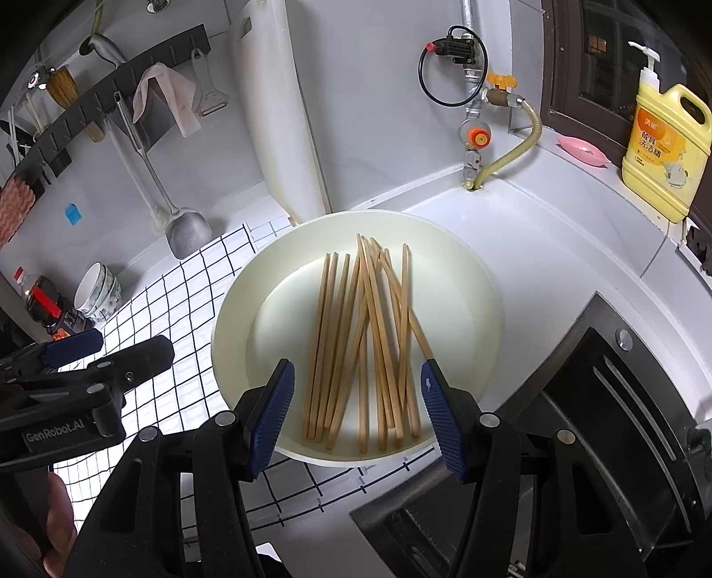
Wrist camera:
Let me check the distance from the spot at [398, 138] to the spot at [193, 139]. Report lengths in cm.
Roughly 39.2 cm in a straight line.
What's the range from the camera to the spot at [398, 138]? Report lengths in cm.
It's about 36.3 cm away.
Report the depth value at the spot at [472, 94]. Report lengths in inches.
It's roughly 12.0 in from the lens.
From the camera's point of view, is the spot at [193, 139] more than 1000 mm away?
No.
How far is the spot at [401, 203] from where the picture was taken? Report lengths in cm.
The camera is 44.4 cm from the spot at [401, 203].
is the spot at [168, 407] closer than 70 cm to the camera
Yes.
